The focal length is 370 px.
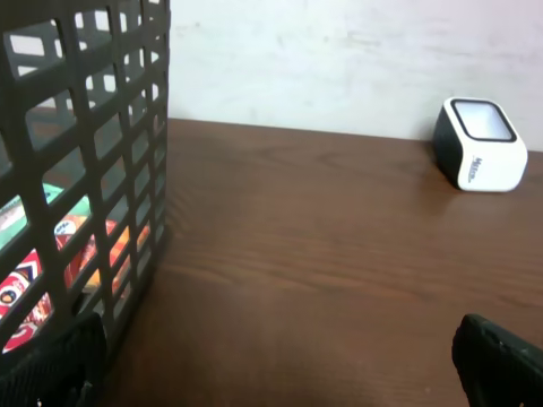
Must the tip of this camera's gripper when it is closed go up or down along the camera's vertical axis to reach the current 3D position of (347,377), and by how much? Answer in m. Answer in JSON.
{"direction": "down", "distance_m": 0.088}

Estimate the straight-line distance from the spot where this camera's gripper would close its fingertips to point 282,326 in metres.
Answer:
0.204

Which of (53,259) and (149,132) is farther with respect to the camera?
(149,132)

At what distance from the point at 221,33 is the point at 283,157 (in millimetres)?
206

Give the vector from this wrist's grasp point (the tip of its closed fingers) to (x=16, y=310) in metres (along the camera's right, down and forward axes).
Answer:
(-0.088, 0.003, 0.031)

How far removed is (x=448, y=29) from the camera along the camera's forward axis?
51.0cm

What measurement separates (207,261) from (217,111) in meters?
0.335

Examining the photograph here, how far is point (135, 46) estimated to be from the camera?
0.600 ft

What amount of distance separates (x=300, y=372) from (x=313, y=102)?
0.432 meters

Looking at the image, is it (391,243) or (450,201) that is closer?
(391,243)

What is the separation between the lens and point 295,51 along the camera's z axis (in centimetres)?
54.4

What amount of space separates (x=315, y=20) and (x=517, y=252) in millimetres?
395

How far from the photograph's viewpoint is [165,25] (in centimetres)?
22.3

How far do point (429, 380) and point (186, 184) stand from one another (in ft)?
1.072

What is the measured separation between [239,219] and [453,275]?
0.221 meters

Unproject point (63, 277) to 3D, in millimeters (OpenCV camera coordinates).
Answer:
(-86, 31, 153)

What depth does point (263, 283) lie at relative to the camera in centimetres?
32.6

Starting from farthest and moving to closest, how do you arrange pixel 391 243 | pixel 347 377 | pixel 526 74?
pixel 526 74 → pixel 391 243 → pixel 347 377

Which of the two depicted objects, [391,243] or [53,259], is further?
[391,243]

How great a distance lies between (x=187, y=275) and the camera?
1.075 feet

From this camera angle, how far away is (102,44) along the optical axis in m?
0.152

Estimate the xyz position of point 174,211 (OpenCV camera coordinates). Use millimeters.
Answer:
(-106, 9, 404)

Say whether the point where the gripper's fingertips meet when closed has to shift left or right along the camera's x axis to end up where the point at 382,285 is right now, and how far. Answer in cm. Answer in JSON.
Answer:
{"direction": "right", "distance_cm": 10.1}

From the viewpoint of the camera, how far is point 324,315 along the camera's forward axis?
30.0cm

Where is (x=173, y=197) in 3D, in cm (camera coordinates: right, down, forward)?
(-11.3, -0.7, 42.6)

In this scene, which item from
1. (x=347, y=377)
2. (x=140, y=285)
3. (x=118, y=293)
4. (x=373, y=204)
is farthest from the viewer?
(x=373, y=204)

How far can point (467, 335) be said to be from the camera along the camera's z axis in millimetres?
88
